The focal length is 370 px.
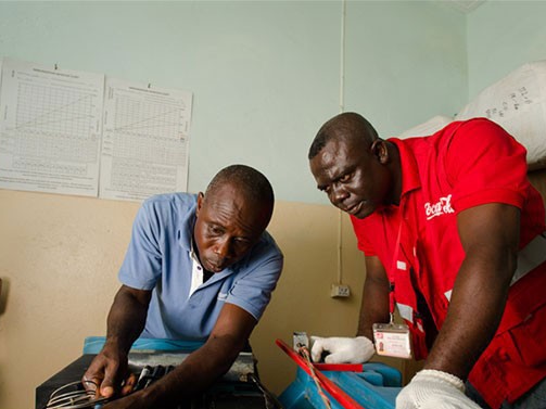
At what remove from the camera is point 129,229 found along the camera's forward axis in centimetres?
174

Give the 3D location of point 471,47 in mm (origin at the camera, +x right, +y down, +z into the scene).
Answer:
(1298, -1043, 2605)

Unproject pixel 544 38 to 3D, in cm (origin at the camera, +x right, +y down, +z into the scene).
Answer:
(140, -87, 209)

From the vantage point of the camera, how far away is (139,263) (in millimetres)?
1110

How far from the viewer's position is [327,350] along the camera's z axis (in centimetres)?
128

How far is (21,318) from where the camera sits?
153cm

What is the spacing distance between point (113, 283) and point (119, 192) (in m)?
0.44

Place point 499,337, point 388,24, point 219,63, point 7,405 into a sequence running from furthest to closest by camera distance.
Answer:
point 388,24, point 219,63, point 7,405, point 499,337

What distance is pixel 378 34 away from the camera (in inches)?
94.5

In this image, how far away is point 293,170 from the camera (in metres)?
2.10

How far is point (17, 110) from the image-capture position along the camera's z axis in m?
1.59

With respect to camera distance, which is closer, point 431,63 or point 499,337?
point 499,337

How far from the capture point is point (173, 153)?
185 centimetres

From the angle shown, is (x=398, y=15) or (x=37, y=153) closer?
(x=37, y=153)

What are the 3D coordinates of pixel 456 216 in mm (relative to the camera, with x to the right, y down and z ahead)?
(417, 27, 904)

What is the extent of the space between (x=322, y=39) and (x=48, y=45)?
1508mm

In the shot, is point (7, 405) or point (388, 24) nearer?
point (7, 405)

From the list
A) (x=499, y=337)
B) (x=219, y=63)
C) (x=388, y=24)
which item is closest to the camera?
(x=499, y=337)

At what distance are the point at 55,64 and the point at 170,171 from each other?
2.47 ft

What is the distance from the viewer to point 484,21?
8.24 feet

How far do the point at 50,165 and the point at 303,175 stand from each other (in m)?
1.31

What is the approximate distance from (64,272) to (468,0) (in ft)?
9.48

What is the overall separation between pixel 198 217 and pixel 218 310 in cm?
32
